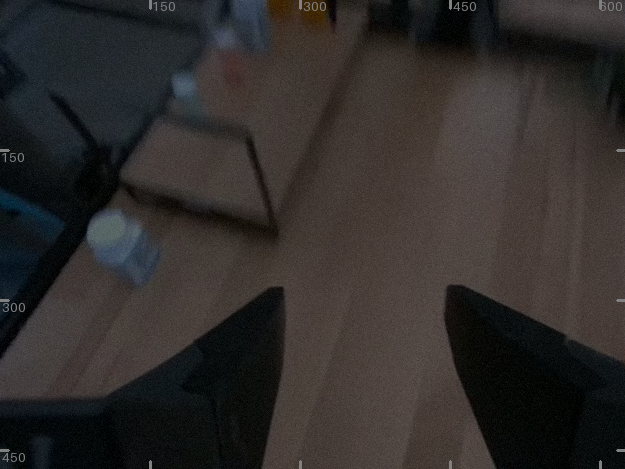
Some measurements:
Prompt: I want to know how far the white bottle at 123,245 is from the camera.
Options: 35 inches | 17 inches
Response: 17 inches

